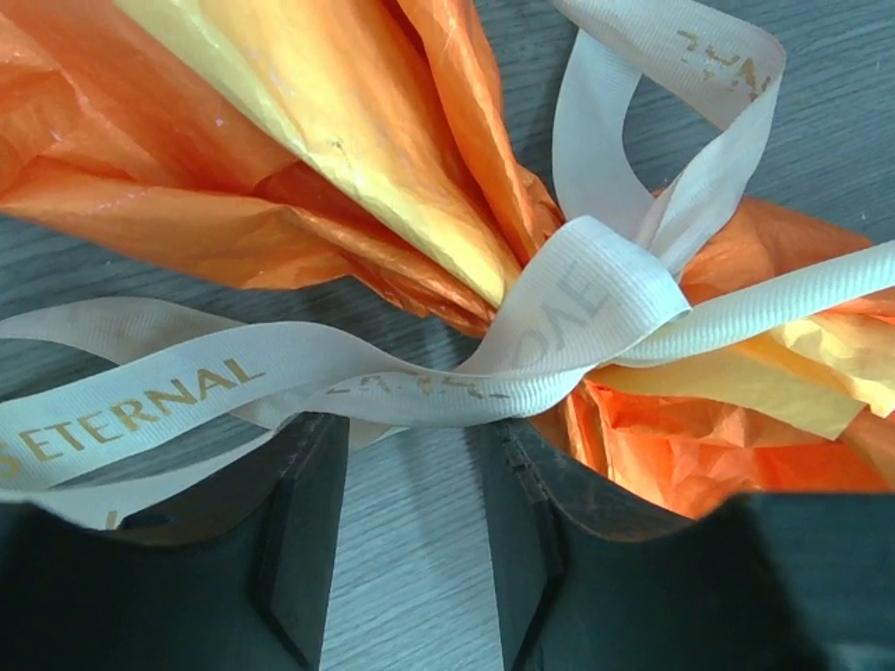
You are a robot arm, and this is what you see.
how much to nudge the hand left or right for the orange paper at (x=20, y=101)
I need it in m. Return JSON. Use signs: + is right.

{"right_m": -0.07}

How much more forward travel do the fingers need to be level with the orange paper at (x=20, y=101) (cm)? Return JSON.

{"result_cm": 2}

